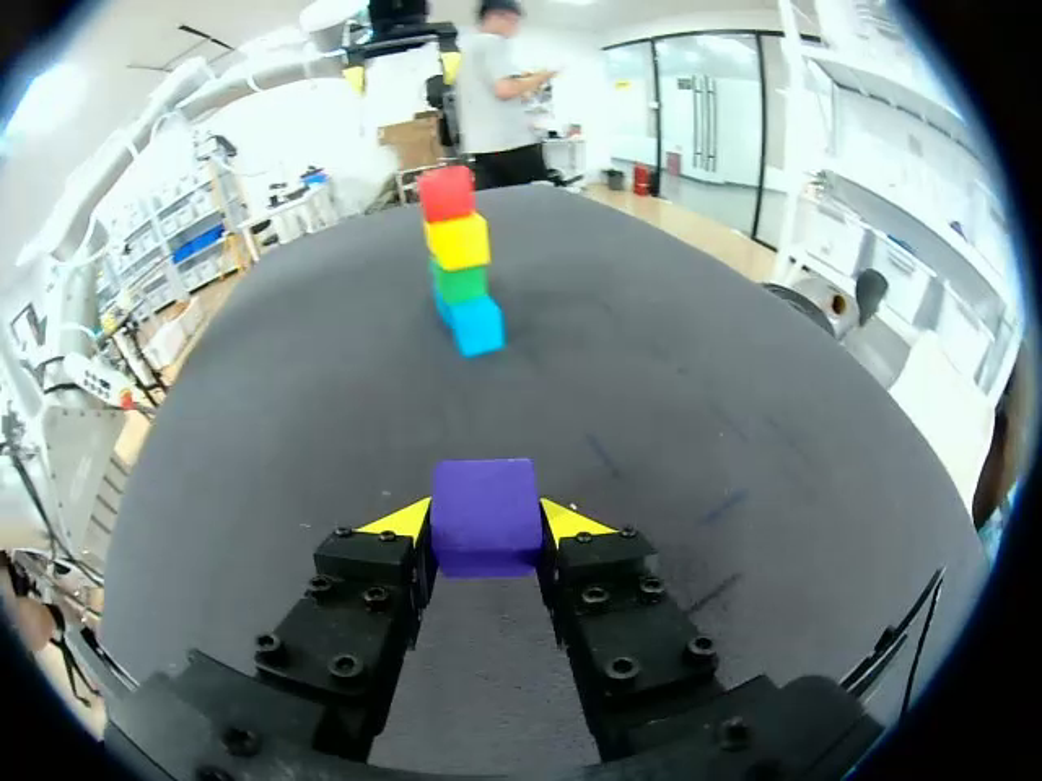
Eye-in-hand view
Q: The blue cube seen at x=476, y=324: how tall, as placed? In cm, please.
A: ~3.1 centimeters
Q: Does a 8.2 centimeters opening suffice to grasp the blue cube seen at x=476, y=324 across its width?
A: yes
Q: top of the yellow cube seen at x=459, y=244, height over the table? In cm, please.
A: ~8.8 centimeters
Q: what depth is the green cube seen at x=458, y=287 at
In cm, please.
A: ~22.3 centimeters
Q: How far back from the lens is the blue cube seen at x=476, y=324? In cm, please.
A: ~23.0 centimeters
